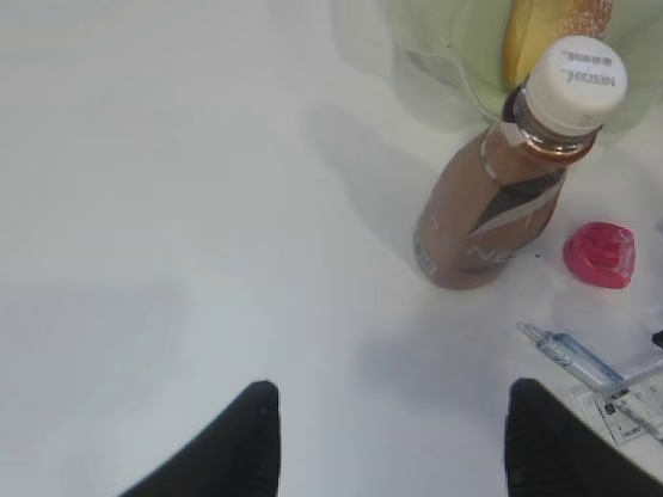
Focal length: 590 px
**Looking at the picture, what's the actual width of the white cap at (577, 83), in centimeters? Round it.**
3 centimeters wide.

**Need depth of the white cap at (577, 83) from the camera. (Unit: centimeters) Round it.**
About 20 centimeters from the camera.

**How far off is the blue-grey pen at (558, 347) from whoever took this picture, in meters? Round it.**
Maybe 0.33 meters.

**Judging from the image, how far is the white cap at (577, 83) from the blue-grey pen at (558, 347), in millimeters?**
~175 millimeters

